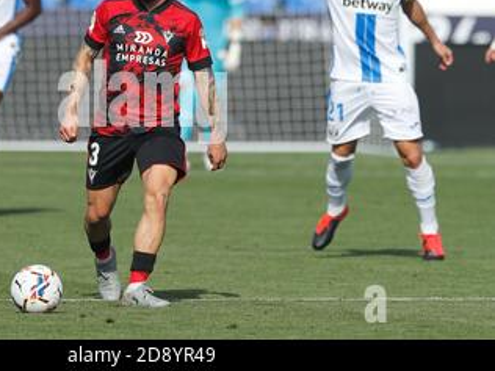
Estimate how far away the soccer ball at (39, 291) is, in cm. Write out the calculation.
Endpoints: (9, 288), (63, 288)
Real span ≈ 26.0 cm
Span in the image = 63 - 9 = 54 px
Focal length ≈ 3500 px
Distance from the camera = focal length · real span / span in the image = 3500 · 26.0 / 54 = 1685.2 cm
